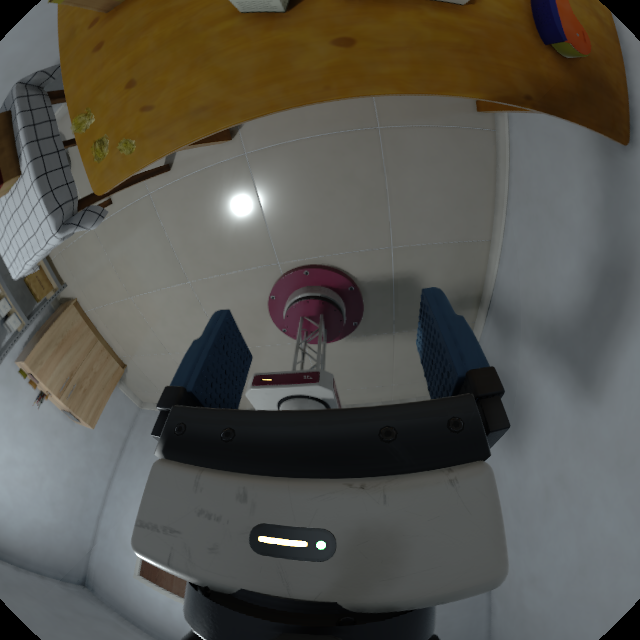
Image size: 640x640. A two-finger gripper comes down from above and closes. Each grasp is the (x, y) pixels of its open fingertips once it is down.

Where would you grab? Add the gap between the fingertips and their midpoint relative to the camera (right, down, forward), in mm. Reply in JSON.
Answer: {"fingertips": [[97, 162], [116, 144]], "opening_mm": 75, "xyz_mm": [-446, -347, 318]}

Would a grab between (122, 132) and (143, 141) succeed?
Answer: No

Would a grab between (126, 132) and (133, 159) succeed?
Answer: Yes

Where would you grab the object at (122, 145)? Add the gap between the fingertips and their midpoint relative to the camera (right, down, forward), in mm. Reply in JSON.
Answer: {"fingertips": [[127, 155], [133, 134]], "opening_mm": 46, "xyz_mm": [-372, -342, 318]}

